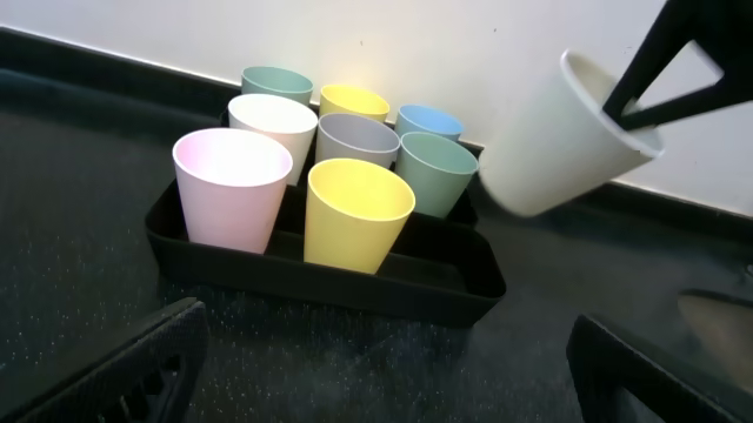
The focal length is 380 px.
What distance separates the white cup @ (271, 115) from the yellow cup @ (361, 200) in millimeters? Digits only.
133

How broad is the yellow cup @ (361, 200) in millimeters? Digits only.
70

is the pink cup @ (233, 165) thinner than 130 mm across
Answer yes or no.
Yes

